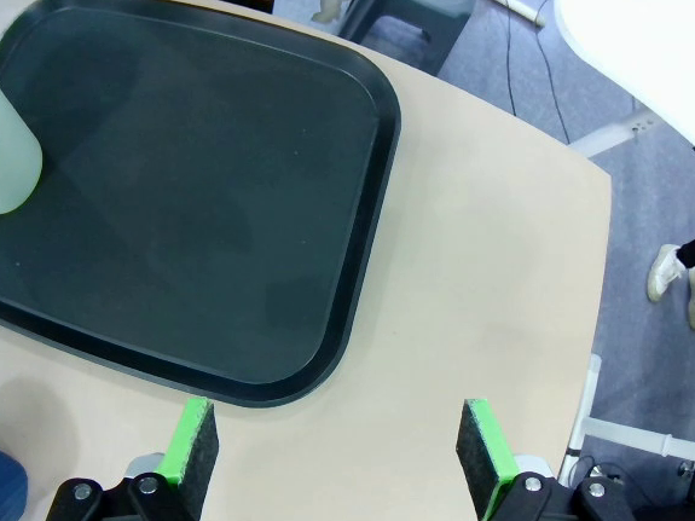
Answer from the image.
- the tray located at (x=207, y=191) observed depth: 28.2 centimeters
- distance from camera to the spot at (x=471, y=91): 136.4 centimeters
- the spot at (x=116, y=221) to the tray located at (x=207, y=191) dist: 6.6 centimeters
- lens-to-spot at (x=388, y=375) distance: 30.1 centimeters
